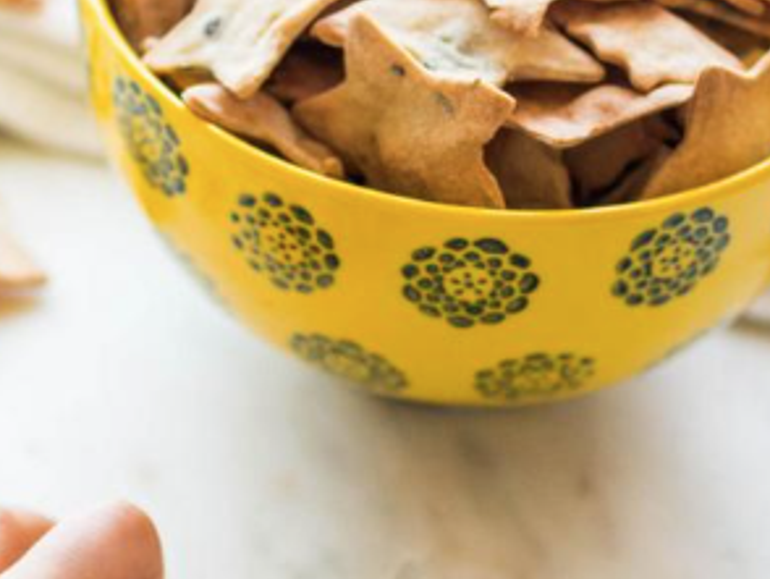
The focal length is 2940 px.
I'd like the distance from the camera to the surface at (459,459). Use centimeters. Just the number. 48.5
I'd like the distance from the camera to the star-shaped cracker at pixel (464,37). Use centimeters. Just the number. 42.7
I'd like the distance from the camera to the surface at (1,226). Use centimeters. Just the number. 51.7
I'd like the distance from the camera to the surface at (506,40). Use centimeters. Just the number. 42.7
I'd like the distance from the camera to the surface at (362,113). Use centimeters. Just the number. 43.0
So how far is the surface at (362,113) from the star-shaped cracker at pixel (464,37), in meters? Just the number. 0.018
